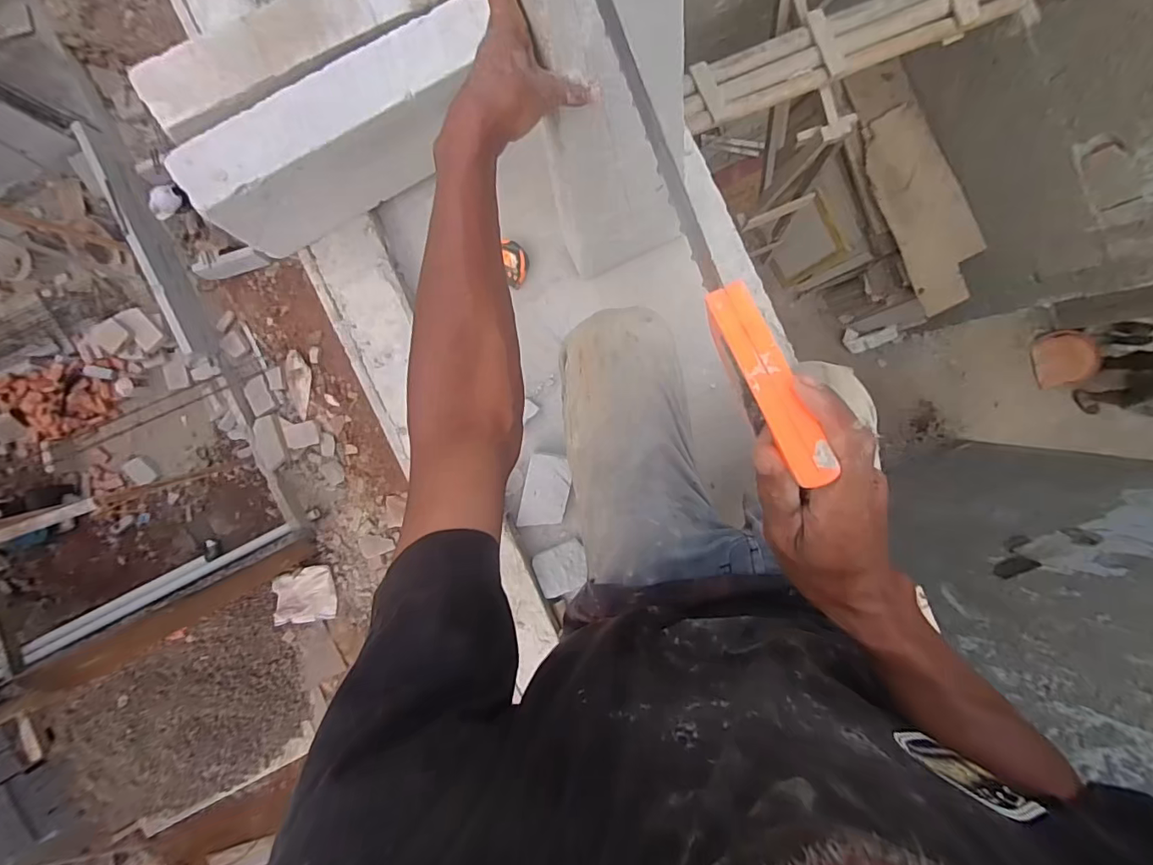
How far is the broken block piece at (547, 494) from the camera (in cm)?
84.1
